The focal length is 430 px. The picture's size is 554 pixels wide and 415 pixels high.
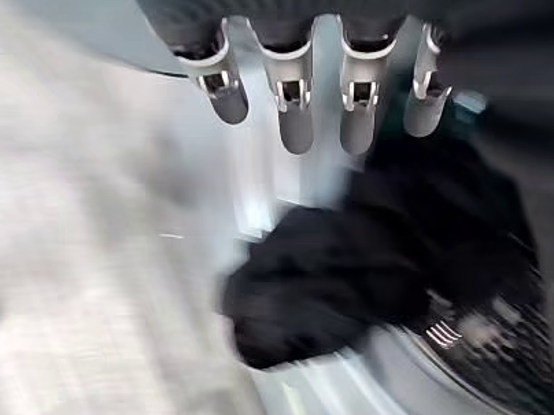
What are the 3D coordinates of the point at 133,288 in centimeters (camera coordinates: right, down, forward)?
(-19.5, 11.3, 61.4)

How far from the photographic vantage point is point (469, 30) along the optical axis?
0.058m

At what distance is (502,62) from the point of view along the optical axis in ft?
0.184

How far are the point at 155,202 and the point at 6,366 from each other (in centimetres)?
26.6

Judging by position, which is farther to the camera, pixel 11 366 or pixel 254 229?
pixel 11 366

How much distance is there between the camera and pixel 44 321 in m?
0.563

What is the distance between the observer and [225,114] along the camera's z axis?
0.559ft

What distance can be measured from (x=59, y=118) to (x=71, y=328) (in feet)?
0.897

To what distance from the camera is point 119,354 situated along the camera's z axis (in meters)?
0.592

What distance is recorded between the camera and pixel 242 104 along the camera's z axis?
6.53 inches

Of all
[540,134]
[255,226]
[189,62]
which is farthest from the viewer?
[255,226]

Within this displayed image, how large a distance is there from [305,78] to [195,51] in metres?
0.039

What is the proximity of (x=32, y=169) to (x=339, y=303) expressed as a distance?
451mm

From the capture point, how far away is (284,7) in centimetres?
7.8

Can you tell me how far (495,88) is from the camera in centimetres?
6.0

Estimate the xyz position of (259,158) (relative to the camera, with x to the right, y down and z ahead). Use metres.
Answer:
(-0.014, -0.044, 0.393)

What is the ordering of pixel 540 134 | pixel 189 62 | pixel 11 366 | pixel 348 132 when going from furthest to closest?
1. pixel 11 366
2. pixel 348 132
3. pixel 189 62
4. pixel 540 134

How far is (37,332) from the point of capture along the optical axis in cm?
55.8

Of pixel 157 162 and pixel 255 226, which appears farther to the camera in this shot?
pixel 157 162

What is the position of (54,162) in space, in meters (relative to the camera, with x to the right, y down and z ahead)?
(-0.284, -0.057, 0.598)

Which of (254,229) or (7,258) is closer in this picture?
(254,229)

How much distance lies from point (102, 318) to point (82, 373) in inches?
2.76

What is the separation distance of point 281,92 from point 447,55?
0.092 metres
